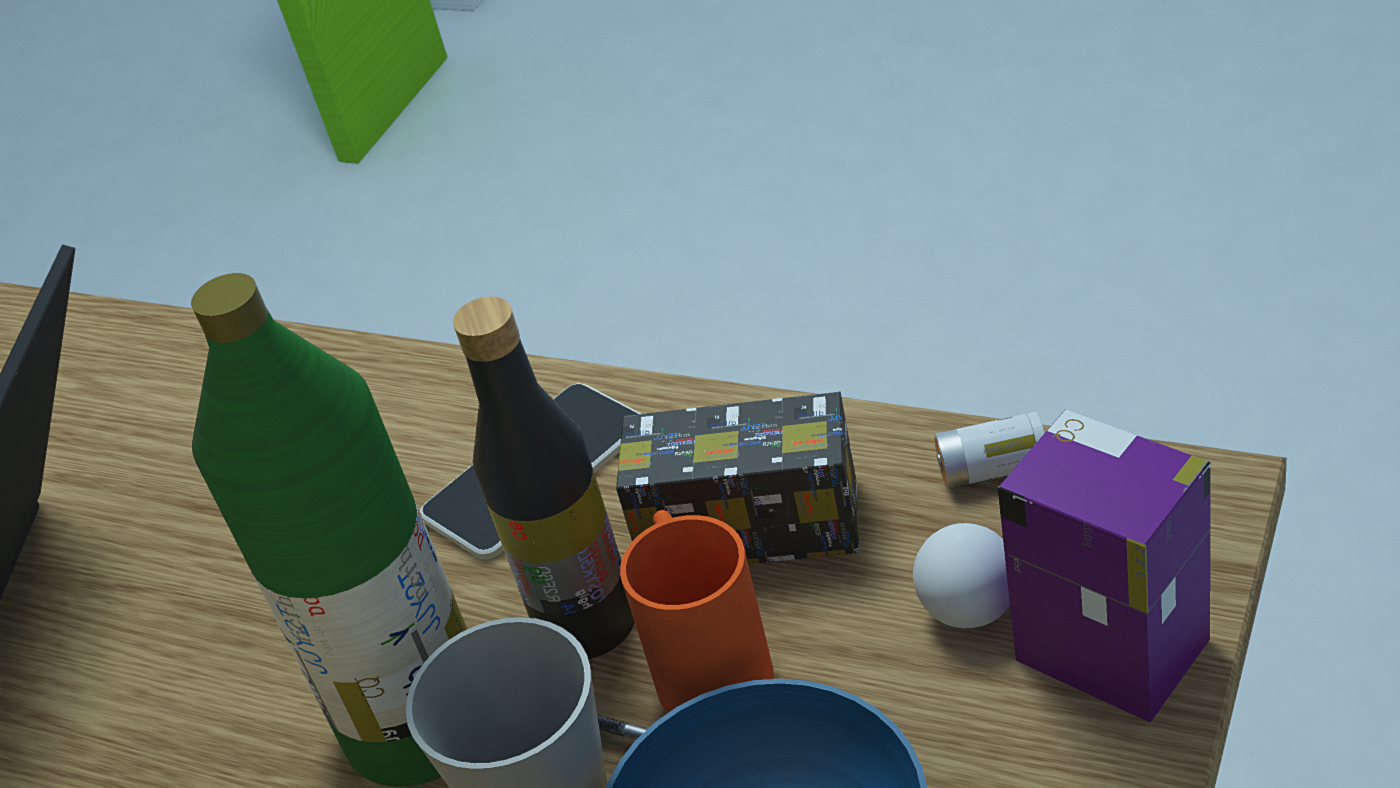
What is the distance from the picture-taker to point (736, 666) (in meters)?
0.954

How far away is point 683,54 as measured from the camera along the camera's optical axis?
111.52 inches

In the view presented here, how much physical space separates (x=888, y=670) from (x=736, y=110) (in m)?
1.794

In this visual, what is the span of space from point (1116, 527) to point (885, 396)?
1318 millimetres

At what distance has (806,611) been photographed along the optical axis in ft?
3.375

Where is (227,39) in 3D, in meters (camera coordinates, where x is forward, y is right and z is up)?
(3.144, -0.815, 0.611)

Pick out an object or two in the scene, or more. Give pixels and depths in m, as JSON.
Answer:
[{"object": "box", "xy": [747, 473], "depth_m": 1.014}, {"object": "battery", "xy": [986, 449], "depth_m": 1.057}]

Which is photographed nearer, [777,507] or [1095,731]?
[1095,731]

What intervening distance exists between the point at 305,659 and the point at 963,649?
13.74 inches

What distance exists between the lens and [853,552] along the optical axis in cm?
105.3

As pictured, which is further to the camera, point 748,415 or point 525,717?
point 748,415

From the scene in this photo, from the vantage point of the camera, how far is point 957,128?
8.371 feet

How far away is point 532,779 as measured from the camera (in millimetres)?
862

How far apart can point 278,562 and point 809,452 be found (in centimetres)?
30.4

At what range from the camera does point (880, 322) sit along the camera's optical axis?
7.456 ft

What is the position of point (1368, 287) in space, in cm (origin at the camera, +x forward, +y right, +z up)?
(215.8, 79.1, 12.6)

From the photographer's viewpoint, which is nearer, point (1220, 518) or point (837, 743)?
point (837, 743)

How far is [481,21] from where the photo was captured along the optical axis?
9.933ft
